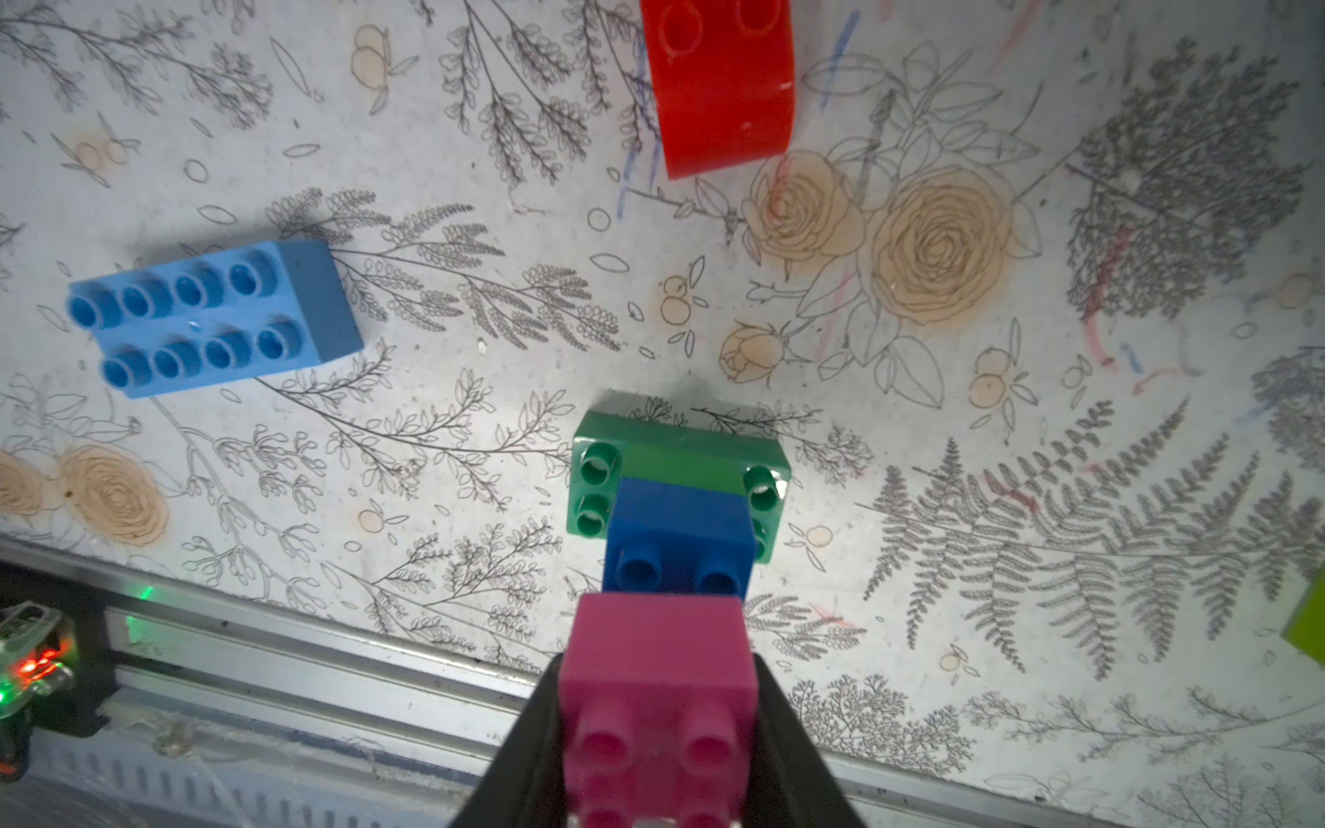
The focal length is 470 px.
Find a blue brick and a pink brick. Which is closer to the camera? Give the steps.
Blue brick: pixel (678, 530), depth ~ 9.9 cm
Pink brick: pixel (655, 685), depth ~ 7.1 cm
Depths: 7.1 < 9.9
Closer: pink brick
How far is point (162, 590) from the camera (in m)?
0.183
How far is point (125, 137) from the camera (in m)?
0.132
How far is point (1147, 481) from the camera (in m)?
0.148
